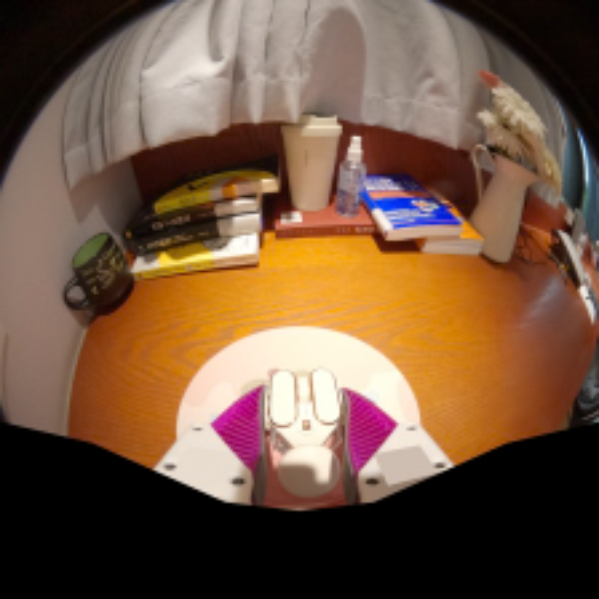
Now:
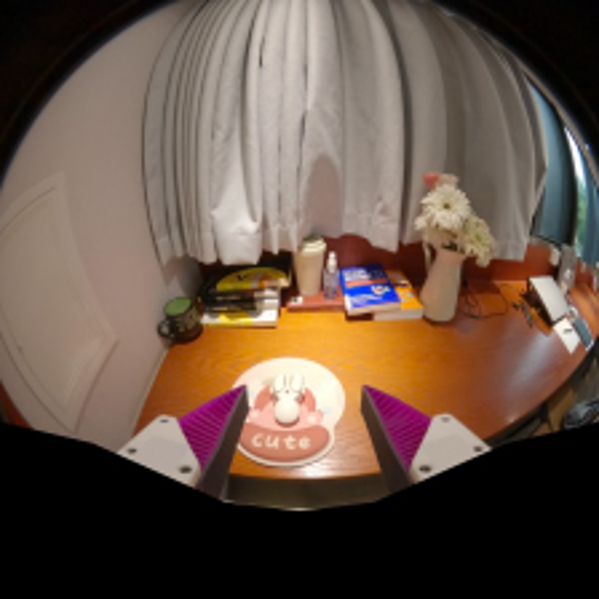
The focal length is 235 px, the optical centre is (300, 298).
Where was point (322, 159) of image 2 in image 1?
[342, 11]
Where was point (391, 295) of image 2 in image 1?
[445, 214]
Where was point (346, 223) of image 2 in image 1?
[365, 109]
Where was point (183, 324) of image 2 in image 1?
[95, 279]
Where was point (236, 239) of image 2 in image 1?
[178, 94]
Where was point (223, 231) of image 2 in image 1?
[155, 89]
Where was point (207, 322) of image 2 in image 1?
[139, 270]
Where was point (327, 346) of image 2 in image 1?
[361, 297]
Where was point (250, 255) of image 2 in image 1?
[202, 118]
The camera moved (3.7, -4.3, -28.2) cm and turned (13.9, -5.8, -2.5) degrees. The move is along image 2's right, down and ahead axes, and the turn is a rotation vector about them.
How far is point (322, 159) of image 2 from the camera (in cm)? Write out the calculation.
Same point in image 1: (342, 11)
Lens distortion: too large to triangulate
Estimated depth ≈ 44.4 cm
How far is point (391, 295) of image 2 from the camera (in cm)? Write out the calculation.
Same point in image 1: (445, 214)
Lens distortion: too large to triangulate
Estimated depth ≈ 59.8 cm
